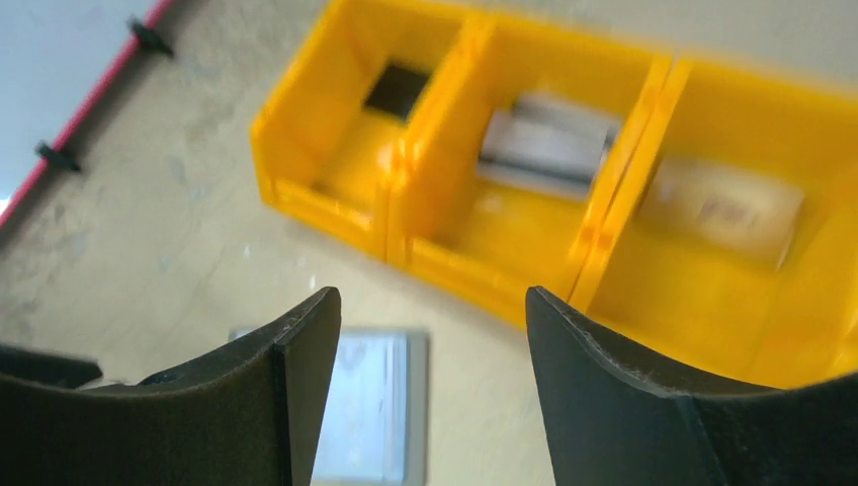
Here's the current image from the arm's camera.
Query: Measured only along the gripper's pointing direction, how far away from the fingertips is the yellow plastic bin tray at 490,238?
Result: roughly 12.7 cm
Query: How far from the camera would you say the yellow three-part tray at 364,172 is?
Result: roughly 36.8 cm
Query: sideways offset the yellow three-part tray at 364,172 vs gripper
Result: left by 5.9 cm
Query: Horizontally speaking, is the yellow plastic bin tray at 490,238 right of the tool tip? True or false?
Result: true
